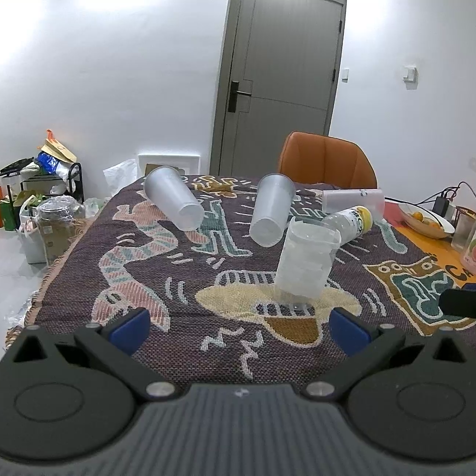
the fruit bowl at (x=439, y=233) depth value: 25 in.
proximity winner the patterned cloth at (x=205, y=283) vs the cup at (x=165, y=189): The patterned cloth.
